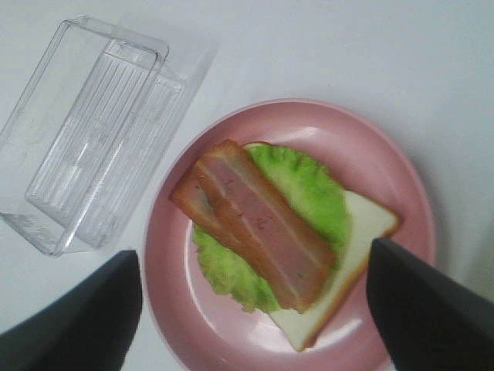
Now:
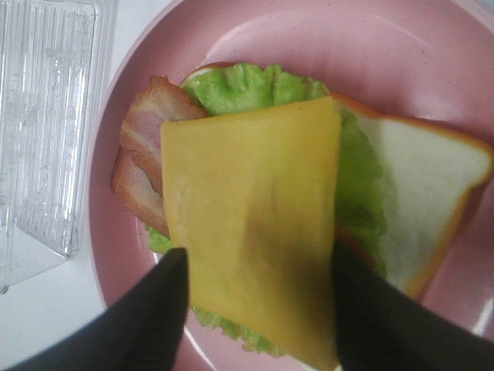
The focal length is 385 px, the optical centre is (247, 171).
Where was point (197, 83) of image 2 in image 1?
[255, 149]
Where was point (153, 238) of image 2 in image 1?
[197, 234]
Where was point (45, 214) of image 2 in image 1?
[89, 210]
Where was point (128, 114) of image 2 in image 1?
[203, 156]
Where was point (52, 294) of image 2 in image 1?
[70, 274]
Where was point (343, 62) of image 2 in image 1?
[335, 160]
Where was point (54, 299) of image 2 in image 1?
[72, 278]
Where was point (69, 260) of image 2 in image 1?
[98, 248]
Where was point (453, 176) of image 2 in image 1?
[379, 224]
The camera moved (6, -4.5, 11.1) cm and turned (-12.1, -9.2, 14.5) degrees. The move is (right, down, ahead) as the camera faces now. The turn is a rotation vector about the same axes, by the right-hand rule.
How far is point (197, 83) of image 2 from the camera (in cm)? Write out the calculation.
Match in image 1: (255, 149)
Lens distortion: small
Without the rotation = (255, 149) rotated by (12.1, 9.2, -14.5) degrees = (302, 55)
Disparity in x = 302 − 197 = 105 px
Pixels from centre = 302 − 247 = 55 px
Depth = (focal length × move right − pixels from centre × move ahead) ÷ disparity = (385 × 6 − 55 × 11.1) ÷ 105 = (2310 − 610.5) ÷ 105 = 1699.5 ÷ 105 = 16.2 cm
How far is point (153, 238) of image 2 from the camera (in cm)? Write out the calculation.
Match in image 1: (197, 234)
Lens distortion: small
Without the rotation = (197, 234) rotated by (12.1, 9.2, -14.5) degrees = (266, 155)
Disparity in x = 266 − 153 = 113 px
Pixels from centre = 266 − 247 = 19 px
Depth = (focal length × move right − pixels from centre × move ahead) ÷ disparity = (385 × 6 − 19 × 11.1) ÷ 113 = (2310 − 210.9) ÷ 113 = 2099.1 ÷ 113 = 18.6 cm
